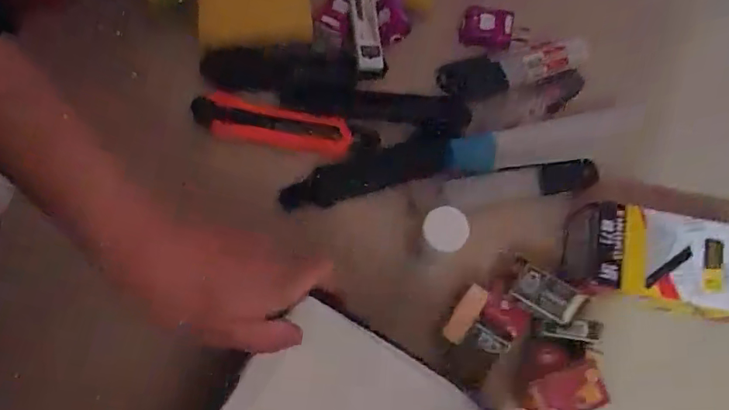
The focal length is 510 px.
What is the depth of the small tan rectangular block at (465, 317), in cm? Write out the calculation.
Edge pixels: (484, 288), (447, 340)
True size ≈ 4.9 cm
Size in pixels = √((484 − 447)² + (340 − 288)²) = 64 px
Depth = focal length × true size ÷ size in pixels = 510 × 4.9 ÷ 64 = 39.0 cm
